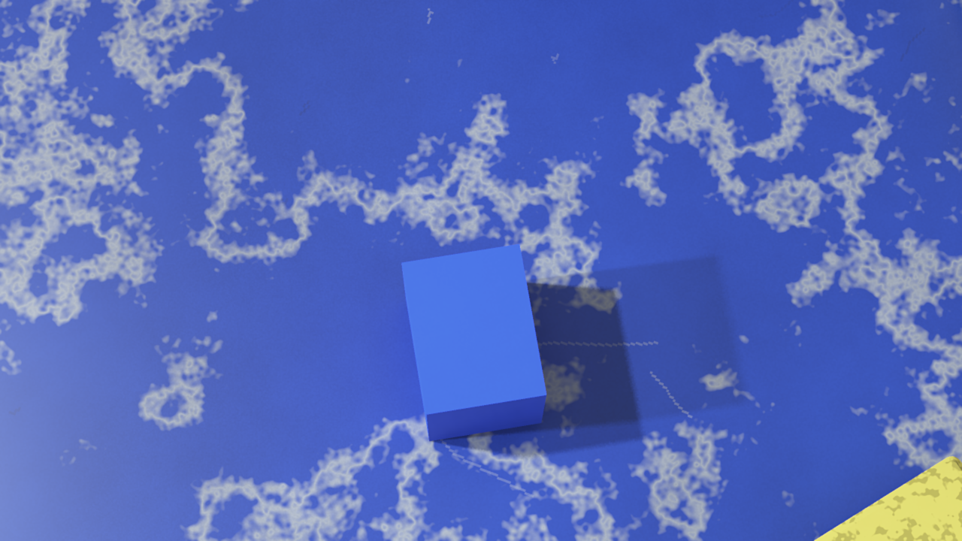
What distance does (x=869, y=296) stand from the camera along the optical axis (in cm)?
63.5

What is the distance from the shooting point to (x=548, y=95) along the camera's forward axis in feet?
2.136

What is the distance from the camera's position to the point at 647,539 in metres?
0.614

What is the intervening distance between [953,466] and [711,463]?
0.075 m

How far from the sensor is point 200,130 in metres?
0.647

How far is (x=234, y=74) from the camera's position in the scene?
65.2 centimetres

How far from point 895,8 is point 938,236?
0.078 metres

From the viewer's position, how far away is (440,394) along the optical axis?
1.906 ft

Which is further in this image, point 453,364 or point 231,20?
point 231,20

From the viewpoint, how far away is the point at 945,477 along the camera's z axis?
586 mm

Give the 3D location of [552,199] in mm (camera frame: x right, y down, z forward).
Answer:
(23, -23, 642)

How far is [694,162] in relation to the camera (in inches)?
25.42

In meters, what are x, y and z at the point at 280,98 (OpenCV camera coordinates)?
(-0.065, -0.055, 0.650)

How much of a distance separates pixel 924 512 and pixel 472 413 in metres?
0.134

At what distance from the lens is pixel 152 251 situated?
0.637m

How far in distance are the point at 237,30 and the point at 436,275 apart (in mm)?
123

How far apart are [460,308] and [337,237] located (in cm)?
6.8

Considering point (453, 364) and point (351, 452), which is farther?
point (351, 452)

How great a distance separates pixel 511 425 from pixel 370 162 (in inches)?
3.81

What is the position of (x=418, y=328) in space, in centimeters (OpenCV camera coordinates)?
(-1.8, 1.7, 58.6)

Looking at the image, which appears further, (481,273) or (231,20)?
(231,20)
